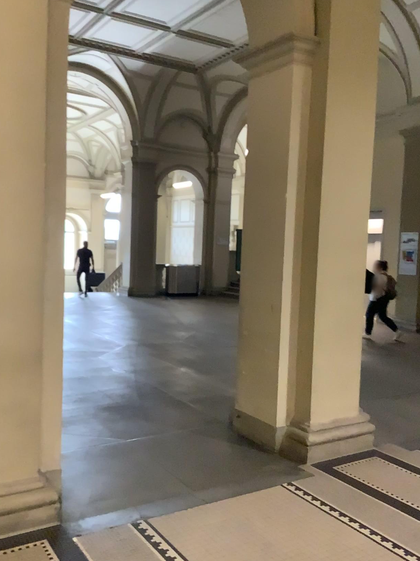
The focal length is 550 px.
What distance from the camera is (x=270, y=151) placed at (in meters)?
4.44

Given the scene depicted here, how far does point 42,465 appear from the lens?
130 inches

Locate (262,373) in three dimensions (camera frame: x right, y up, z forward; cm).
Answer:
(44, -77, 460)

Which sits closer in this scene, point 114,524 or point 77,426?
point 114,524

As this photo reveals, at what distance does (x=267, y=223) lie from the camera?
177 inches

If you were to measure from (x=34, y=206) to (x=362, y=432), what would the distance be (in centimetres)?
314

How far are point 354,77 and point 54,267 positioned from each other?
9.02 ft

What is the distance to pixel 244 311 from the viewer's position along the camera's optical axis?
4744 mm

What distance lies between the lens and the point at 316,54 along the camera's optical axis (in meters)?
4.18

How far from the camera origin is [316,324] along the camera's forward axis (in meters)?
4.31

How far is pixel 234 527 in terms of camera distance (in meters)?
3.12

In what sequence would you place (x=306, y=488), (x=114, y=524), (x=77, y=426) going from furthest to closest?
(x=77, y=426), (x=306, y=488), (x=114, y=524)

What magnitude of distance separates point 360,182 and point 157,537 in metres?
3.01

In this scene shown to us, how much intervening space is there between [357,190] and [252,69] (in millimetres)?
1315

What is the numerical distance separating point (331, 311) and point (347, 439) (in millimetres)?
1051

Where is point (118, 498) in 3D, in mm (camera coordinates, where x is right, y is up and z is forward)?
(-570, -1366, 3430)

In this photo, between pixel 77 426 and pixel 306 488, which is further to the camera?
pixel 77 426

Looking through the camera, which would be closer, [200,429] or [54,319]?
[54,319]

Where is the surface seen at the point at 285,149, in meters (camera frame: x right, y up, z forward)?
(0.59, 1.02, 4.27)

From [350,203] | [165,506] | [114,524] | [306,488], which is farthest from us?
[350,203]

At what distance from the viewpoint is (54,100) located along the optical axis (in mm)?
3172

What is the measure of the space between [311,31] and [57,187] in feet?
7.61

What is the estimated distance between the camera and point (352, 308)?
4.41 m
